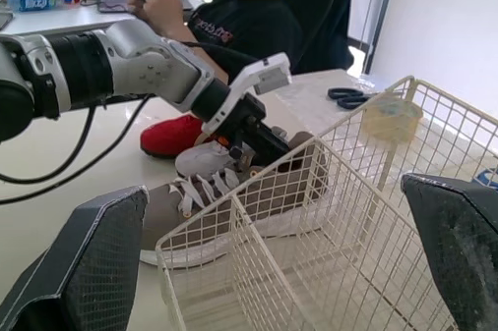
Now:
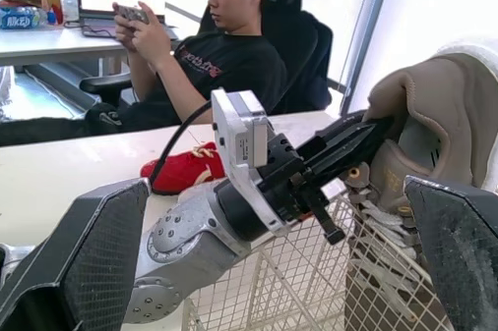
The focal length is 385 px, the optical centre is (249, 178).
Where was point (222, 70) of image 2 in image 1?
[234, 34]
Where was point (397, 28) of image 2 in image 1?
out of view
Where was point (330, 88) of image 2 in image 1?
[351, 47]
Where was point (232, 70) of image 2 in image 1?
[244, 33]
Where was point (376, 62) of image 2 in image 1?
[399, 14]
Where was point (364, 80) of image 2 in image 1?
[386, 34]
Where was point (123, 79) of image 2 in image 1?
hidden
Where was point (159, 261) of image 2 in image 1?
hidden
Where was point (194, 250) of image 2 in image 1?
hidden
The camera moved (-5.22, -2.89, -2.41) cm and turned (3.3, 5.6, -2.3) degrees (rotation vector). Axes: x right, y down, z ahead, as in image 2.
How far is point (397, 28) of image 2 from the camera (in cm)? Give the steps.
Same point in image 1: out of view, so can't triangulate
Depth by eye ≈ 103.2 cm
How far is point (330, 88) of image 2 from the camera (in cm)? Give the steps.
Same point in image 1: (351, 47)
Lens distortion: small
Corrected for the turn = (351, 47) rotated by (-3.3, -5.6, 2.3) degrees = (315, 77)
Disparity in x = 315 − 330 = -15 px
Pixels from centre = 315 − 249 = 66 px
Depth = (focal length × move right − pixels from centre × move ahead) ÷ disparity = (385 × (-5.22) − 66 × (-2.41)) ÷ (-15) = (-2009.7 − (-159.06)) ÷ (-15) = -1850.64 ÷ (-15) = 123.4 cm
